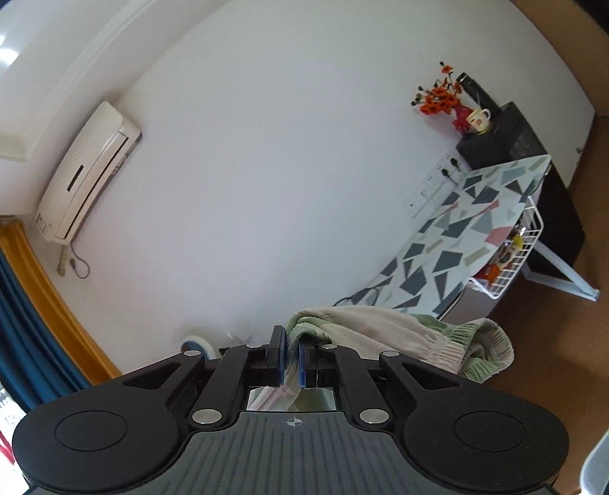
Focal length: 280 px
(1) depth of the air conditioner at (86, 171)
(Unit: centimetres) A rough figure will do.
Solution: Approximately 114 cm.
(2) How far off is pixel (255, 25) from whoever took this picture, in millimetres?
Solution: Approximately 1162 mm.
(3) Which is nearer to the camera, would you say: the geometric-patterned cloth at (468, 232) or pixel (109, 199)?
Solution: The geometric-patterned cloth at (468, 232).
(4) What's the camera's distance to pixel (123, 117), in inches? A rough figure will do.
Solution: Approximately 45 in.
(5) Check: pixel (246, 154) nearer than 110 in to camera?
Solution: Yes.
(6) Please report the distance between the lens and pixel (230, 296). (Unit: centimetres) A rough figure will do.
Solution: Approximately 137 cm.
